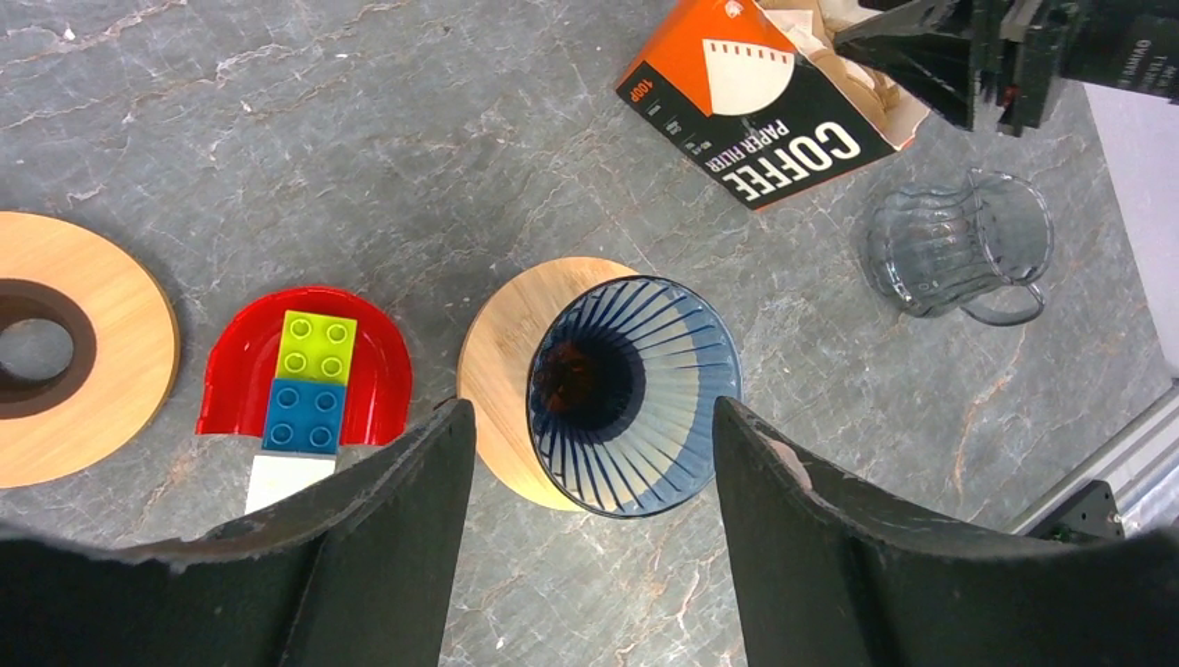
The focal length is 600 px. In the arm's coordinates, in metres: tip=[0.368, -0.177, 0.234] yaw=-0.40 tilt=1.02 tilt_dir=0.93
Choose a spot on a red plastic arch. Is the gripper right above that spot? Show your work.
Red plastic arch: at (244, 357)
Spot straight below the gripper: (520, 404)
Error right in the image: about -0.109 m
Error up in the image: about 0.022 m
Image right, in the arm's axes = (cos(yaw), sin(yaw)) = (cos(-0.40), sin(-0.40)) = (0.921, -0.389)
Image up, in the arm's axes = (-sin(yaw), cos(yaw)) = (0.389, 0.921)
Move = error right * image right + error up * image up = -0.109 * (0.921, -0.389) + 0.022 * (0.389, 0.921) = (-0.092, 0.063) m
Target = tip + move = (0.368, -0.177) + (-0.092, 0.063) = (0.276, -0.114) m
Length of the move = sqrt((-0.092)^2 + 0.063^2) = 0.112 m
Lined up (within 0.02 m)? 0.112 >= 0.02, so no
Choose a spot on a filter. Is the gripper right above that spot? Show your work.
Filter: at (636, 364)
Spot straight below the gripper: (520, 404)
Error right in the image: about 0.069 m
Error up in the image: about 0.017 m
Image right, in the arm's axes = (cos(yaw), sin(yaw)) = (cos(-0.40), sin(-0.40)) = (0.921, -0.389)
Image up, in the arm's axes = (-sin(yaw), cos(yaw)) = (0.389, 0.921)
Move = error right * image right + error up * image up = 0.069 * (0.921, -0.389) + 0.017 * (0.389, 0.921) = (0.070, -0.011) m
Target = tip + move = (0.368, -0.177) + (0.070, -0.011) = (0.438, -0.188) m
Length of the move = sqrt(0.070^2 + (-0.011)^2) = 0.071 m
Lined up (within 0.02 m)? 0.071 >= 0.02, so no
